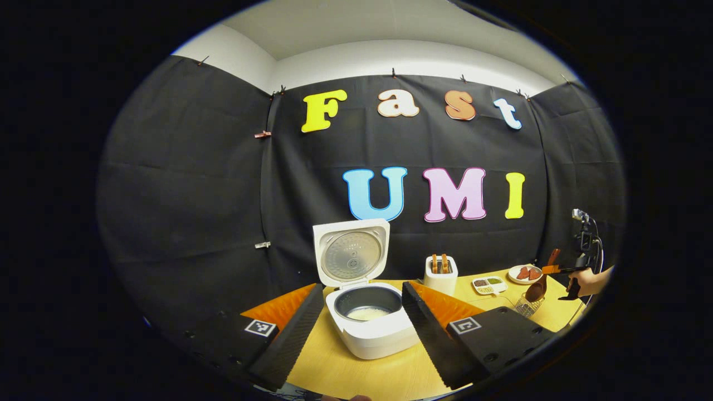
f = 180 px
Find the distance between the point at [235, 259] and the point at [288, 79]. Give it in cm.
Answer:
146.3
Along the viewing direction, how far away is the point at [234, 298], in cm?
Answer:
62.9
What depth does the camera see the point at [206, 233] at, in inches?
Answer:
23.0
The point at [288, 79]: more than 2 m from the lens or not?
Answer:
No.
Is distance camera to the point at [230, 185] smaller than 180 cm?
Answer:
Yes.
